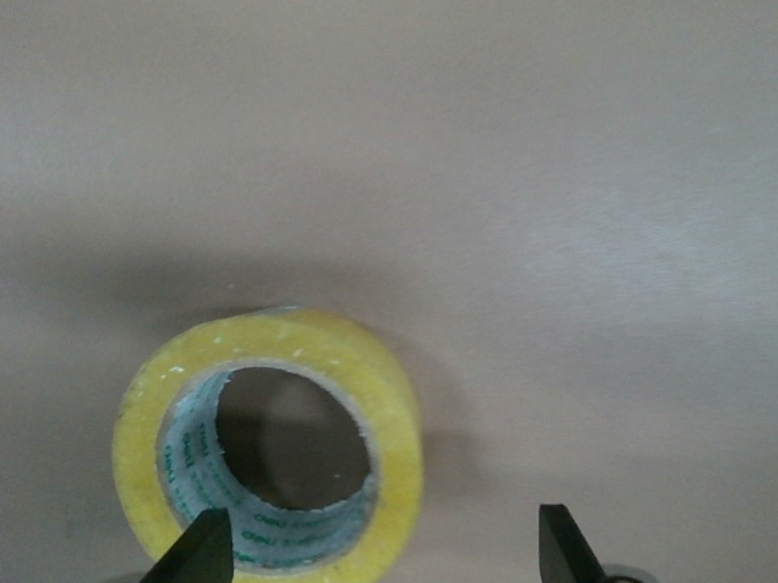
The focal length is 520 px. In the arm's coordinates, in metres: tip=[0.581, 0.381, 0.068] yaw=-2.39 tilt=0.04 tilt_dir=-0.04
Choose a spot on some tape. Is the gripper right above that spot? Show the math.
Tape: at (389, 446)
Going straight down, the gripper lands at: (390, 492)
Error right in the image ~ 0.001 m
Error up in the image ~ 0.017 m
Image right, in the arm's axes = (cos(yaw), sin(yaw)) = (cos(-2.39), sin(-2.39)) = (-0.731, -0.683)
Image up, in the arm's axes = (-sin(yaw), cos(yaw)) = (0.683, -0.731)
Move = error right * image right + error up * image up = 0.001 * (-0.731, -0.683) + 0.017 * (0.683, -0.731) = (0.011, -0.013) m
New position = tip + move = (0.581, 0.381) + (0.011, -0.013) = (0.592, 0.368) m
Distance to move = sqrt(0.011**2 + (-0.013)**2) = 0.017 m
Lined up (within 0.02 m)? 0.017 < 0.02, so yes
